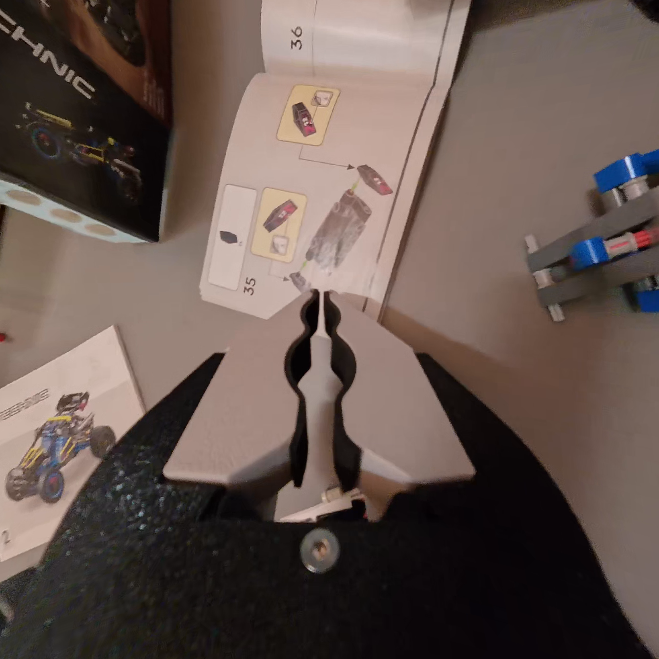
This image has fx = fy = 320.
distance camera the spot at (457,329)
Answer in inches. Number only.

6.1

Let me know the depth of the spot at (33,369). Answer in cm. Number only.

21.4

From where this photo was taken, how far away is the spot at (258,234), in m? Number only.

0.175

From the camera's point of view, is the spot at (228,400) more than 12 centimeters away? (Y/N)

N

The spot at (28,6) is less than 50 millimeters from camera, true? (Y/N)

N

